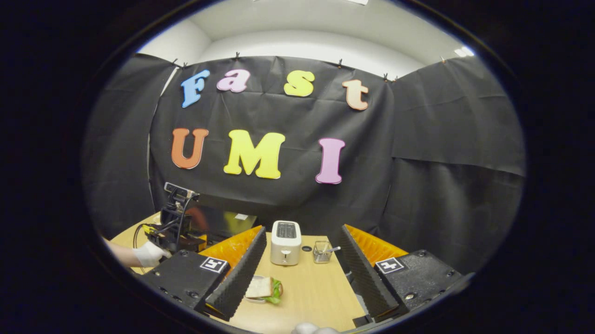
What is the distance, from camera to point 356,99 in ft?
2.766

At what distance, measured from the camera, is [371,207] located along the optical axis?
2.904ft

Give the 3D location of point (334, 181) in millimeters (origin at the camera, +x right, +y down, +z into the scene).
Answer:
(211, 76, 867)

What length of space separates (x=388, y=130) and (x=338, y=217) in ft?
2.434

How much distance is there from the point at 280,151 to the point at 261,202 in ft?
1.181

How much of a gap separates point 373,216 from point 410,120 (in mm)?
775

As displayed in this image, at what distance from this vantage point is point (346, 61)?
82.7cm

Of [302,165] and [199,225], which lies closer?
[199,225]

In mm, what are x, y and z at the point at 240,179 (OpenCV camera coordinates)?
(-358, 64, 844)

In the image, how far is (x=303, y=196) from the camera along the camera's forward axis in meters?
0.868

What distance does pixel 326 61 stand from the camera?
811 mm

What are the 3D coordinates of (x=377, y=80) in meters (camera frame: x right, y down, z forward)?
(0.608, -0.792, 0.838)

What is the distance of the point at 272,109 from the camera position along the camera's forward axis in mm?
830

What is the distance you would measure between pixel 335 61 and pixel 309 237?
1.427 metres

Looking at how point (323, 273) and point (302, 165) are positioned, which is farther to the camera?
point (302, 165)

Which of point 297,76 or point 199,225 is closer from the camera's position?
point 199,225

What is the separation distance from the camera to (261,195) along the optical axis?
2.807 feet

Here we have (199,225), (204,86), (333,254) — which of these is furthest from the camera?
(204,86)

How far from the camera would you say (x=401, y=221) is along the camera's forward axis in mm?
683

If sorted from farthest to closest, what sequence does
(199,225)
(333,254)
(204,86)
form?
(204,86), (333,254), (199,225)

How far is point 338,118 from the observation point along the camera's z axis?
85.3 cm

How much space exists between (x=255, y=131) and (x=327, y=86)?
1.929ft

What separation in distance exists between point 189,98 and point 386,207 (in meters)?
1.667
